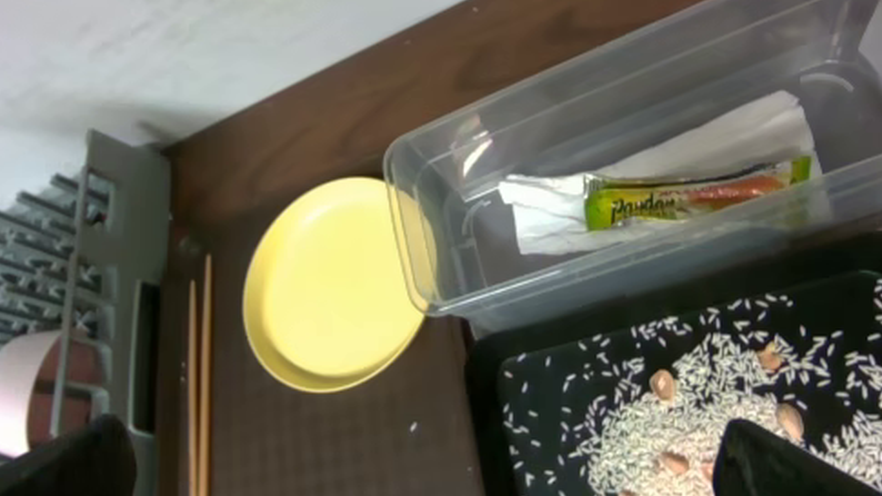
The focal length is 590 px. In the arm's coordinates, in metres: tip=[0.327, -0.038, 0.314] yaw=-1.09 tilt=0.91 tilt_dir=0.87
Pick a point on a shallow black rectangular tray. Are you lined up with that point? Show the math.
Shallow black rectangular tray: pixel (881, 255)
Spot straight below the gripper: (644, 493)
Offset right in the picture ≈ 0.149 m
Offset up in the picture ≈ 0.128 m
Picture right, in the arm's axes = (cos(yaw), sin(yaw)) = (cos(-1.09), sin(-1.09)) = (0.462, -0.887)
Picture up, in the arm's axes = (-sin(yaw), cos(yaw)) = (0.887, 0.462)
Move = offset right · picture right + offset up · picture up = 0.149 · (0.462, -0.887) + 0.128 · (0.887, 0.462) = (0.182, -0.073) m
Target = tip + move = (0.327, -0.038) + (0.182, -0.073) = (0.509, -0.111) m
Length of the move = √(0.182² + (-0.073)²) = 0.196 m
Lined up (within 0.02 m)? 0.196 ≥ 0.02, so no
